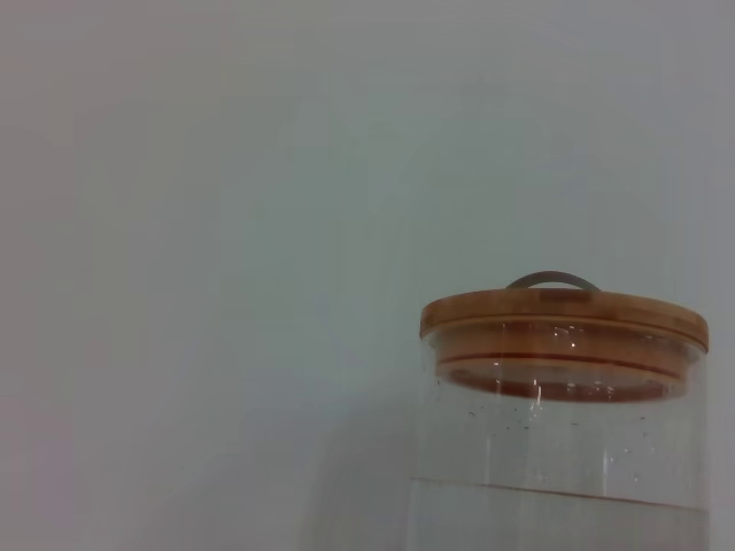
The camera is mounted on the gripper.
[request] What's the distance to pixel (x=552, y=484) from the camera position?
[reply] ~0.320 m
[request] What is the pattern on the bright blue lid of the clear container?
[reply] The lid is brown, not blue.
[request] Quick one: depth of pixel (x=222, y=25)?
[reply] ~0.537 m
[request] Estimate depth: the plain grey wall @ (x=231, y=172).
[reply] ~0.503 m
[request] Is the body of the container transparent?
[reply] Yes, it is transparent.
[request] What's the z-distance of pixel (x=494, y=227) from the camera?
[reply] ~0.500 m
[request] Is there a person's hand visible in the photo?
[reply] No, no hand is visible.
